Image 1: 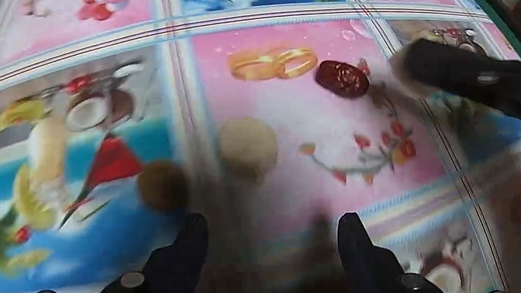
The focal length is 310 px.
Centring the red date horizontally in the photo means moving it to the left.
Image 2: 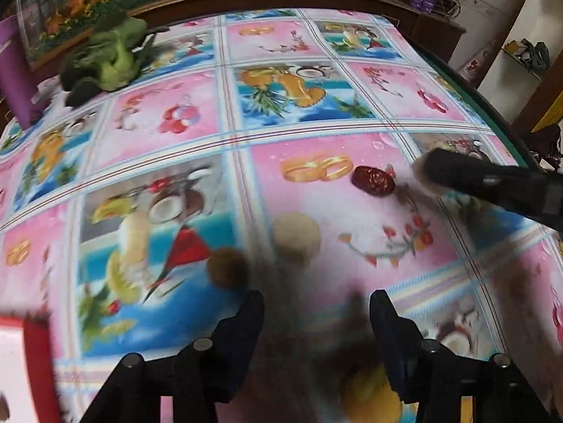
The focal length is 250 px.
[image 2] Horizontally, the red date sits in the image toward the right.
